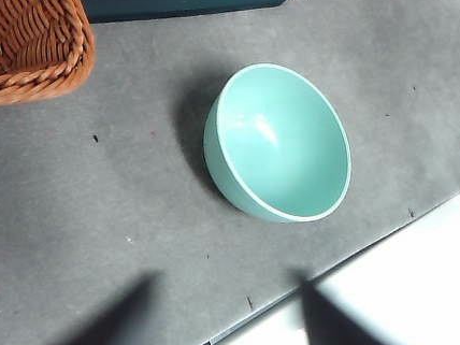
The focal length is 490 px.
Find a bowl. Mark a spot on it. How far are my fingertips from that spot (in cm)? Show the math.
Where the fingertips would meet: pixel (230, 282), depth ≈ 12.3 cm
Bowl: pixel (276, 147), depth ≈ 41.0 cm
Forward = object depth - fingertip depth = 41.0 - 12.3 = 28.7 cm
Right of the fingertips ≈ 4.1 cm
Down from the fingertips ≈ -4.4 cm
Straight-line distance = sqrt(forward^2 + right^2 + down^2) = sqrt(28.7^2 + 4.1^2 + (-4.4)^2) = 29.3 cm
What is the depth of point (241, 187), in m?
0.325
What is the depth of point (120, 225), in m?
0.319
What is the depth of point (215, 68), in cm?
41.3
